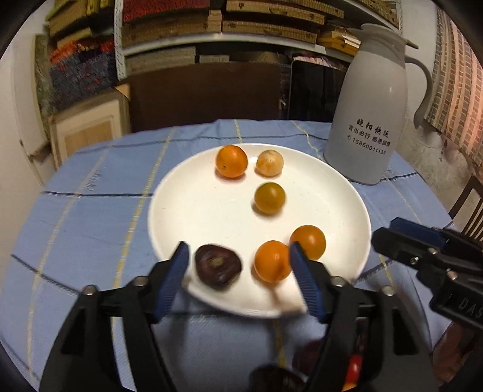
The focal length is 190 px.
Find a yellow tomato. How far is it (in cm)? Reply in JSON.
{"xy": [269, 198], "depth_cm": 20.6}
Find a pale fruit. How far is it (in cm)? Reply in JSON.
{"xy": [269, 163], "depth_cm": 26.3}
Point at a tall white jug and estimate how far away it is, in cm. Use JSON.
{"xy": [371, 127], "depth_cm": 22.5}
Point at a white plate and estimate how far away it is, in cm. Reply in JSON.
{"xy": [205, 211], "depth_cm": 22.6}
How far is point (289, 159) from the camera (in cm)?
28.6
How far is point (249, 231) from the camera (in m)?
0.208
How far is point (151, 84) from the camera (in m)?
0.755
